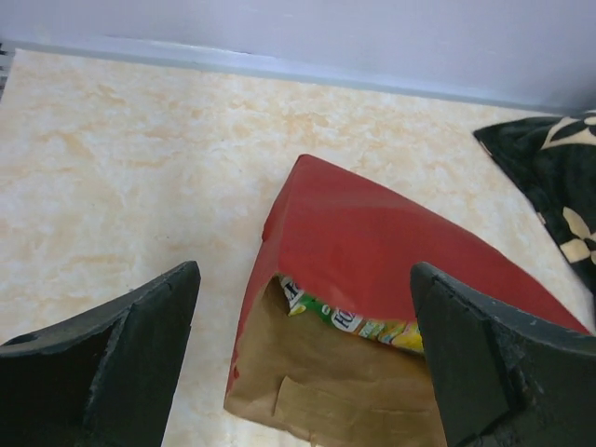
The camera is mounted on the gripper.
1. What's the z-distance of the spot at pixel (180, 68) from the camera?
approx. 58.6cm
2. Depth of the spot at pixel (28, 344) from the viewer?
approx. 6.8cm
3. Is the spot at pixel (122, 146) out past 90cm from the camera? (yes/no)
no
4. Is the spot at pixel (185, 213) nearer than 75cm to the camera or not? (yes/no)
yes
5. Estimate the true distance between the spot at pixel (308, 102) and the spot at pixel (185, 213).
approx. 28.7cm
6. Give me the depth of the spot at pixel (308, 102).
approx. 62.2cm
